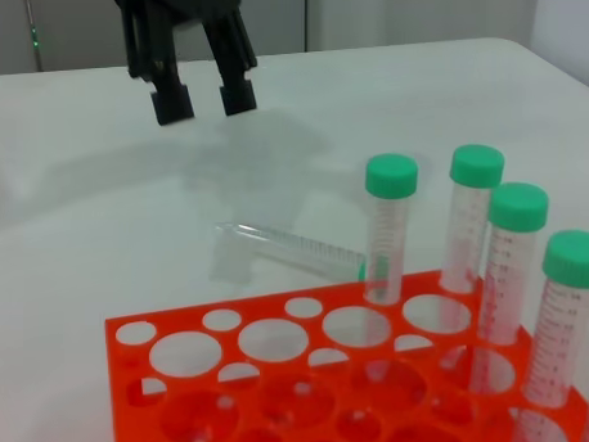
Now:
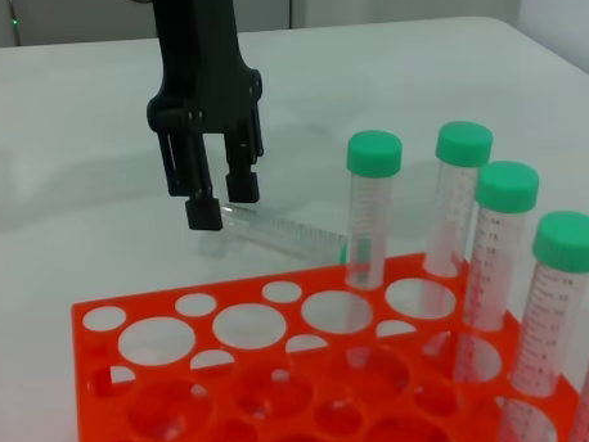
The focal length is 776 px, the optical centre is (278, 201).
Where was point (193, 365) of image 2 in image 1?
[220, 377]
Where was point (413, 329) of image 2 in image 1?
[430, 343]
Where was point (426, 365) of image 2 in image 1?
[442, 378]
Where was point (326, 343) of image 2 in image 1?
[346, 357]
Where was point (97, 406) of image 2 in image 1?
[131, 415]
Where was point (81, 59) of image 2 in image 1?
[105, 82]
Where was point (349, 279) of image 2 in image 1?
[367, 295]
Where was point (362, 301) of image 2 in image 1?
[380, 316]
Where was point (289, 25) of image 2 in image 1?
[305, 44]
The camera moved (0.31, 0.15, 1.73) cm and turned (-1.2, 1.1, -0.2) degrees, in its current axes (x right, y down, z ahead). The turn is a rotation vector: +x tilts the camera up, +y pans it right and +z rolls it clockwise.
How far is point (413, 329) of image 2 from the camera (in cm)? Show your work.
Match in image 1: (430, 343)
Lens distortion: small
Without the rotation = (430, 343) rotated by (1.2, -1.1, 0.2) degrees = (414, 326)
Parallax in y = 326 − 329 = -3 px, too small to triangulate
Estimated depth ≈ 33.9 cm
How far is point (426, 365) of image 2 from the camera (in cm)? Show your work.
Match in image 1: (442, 378)
Lens distortion: small
Without the rotation = (442, 378) rotated by (1.2, -1.1, 0.2) degrees = (425, 361)
Parallax in y = 361 − 365 = -4 px, too small to triangulate
Estimated depth ≈ 30.7 cm
